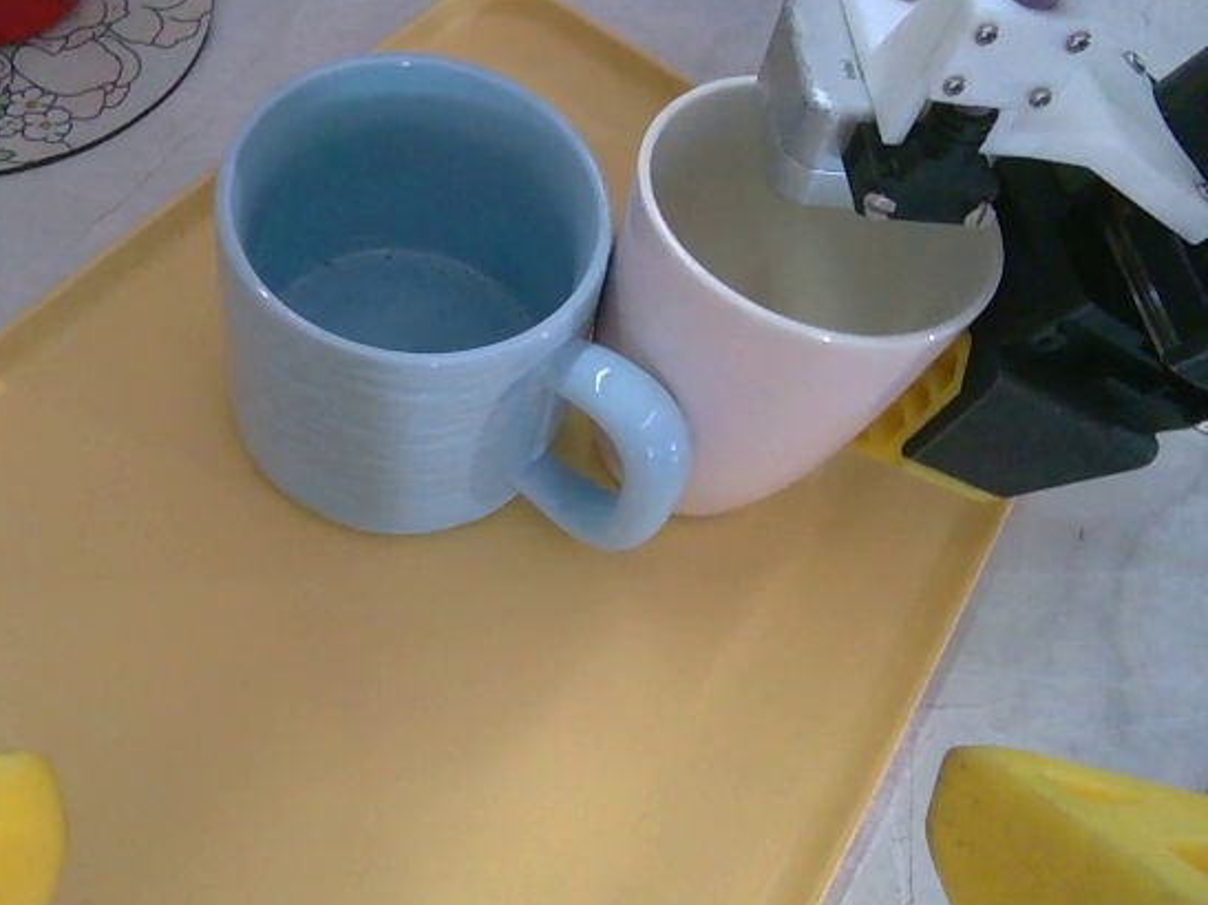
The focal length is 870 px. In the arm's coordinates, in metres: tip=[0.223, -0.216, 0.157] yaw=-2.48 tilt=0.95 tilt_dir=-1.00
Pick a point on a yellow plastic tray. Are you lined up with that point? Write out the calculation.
Yellow plastic tray: pixel (347, 775)
Going straight down, the gripper lands at: (424, 873)
Offset right in the picture ~ -0.019 m
Offset up in the picture ~ 0.023 m
Picture right, in the arm's axes = (cos(yaw), sin(yaw)) = (cos(-2.48), sin(-2.48)) = (-0.789, -0.614)
Picture up, in the arm's axes = (-sin(yaw), cos(yaw)) = (0.614, -0.789)
Move = offset right * picture right + offset up * picture up = -0.019 * (-0.789, -0.614) + 0.023 * (0.614, -0.789) = (0.029, -0.006) m
New position = tip + move = (0.223, -0.216) + (0.029, -0.006) = (0.252, -0.222) m
Distance to move = sqrt(0.029**2 + (-0.006)**2) = 0.030 m
Lined up (within 0.02 m)? 0.030 >= 0.02, so no
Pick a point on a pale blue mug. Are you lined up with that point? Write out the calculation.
Pale blue mug: pixel (378, 413)
Going straight down, the gripper lands at: (424, 873)
Offset right in the picture ~ -0.016 m
Offset up in the picture ~ 0.090 m
Picture right, in the arm's axes = (cos(yaw), sin(yaw)) = (cos(-2.48), sin(-2.48)) = (-0.789, -0.614)
Picture up, in the arm's axes = (-sin(yaw), cos(yaw)) = (0.614, -0.789)
Move = offset right * picture right + offset up * picture up = -0.016 * (-0.789, -0.614) + 0.090 * (0.614, -0.789) = (0.068, -0.061) m
New position = tip + move = (0.223, -0.216) + (0.068, -0.061) = (0.291, -0.277) m
Distance to move = sqrt(0.068**2 + (-0.061)**2) = 0.091 m
Lined up (within 0.02 m)? 0.091 >= 0.02, so no
